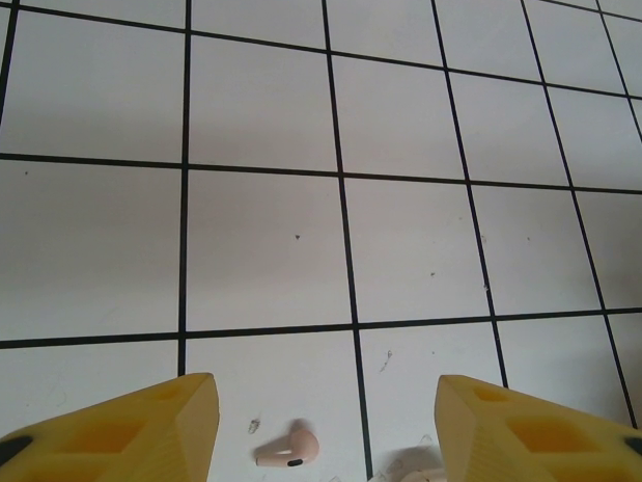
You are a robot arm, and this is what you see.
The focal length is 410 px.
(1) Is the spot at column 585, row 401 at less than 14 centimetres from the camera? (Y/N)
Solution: N.
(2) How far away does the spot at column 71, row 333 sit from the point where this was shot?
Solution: 20.5 centimetres.
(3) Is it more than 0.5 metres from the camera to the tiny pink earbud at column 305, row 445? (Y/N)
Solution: N.
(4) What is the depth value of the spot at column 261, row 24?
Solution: 29.5 centimetres.
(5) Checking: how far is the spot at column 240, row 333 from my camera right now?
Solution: 22.8 centimetres.
